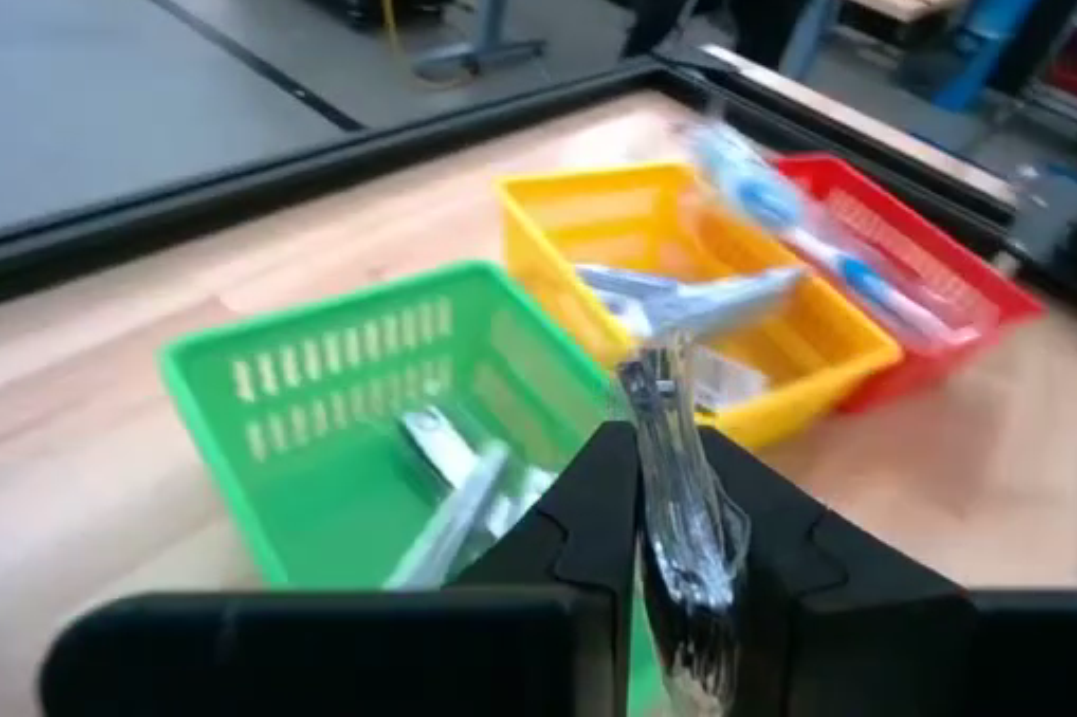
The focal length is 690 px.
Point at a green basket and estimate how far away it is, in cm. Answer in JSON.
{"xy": [293, 381], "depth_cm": 21.9}
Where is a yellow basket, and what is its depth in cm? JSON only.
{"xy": [627, 218], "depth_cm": 34.7}
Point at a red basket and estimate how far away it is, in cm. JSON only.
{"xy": [881, 221], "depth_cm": 39.4}
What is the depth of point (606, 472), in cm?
8.7
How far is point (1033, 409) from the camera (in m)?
0.36
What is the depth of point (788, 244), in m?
0.31
